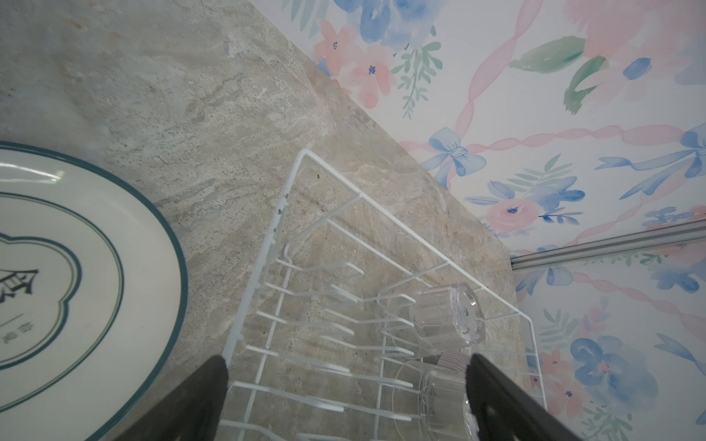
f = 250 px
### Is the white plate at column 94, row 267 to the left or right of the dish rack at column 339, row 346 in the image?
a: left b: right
a

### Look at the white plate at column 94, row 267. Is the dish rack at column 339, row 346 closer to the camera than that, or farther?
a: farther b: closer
a

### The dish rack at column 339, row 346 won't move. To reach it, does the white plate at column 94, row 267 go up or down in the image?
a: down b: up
a

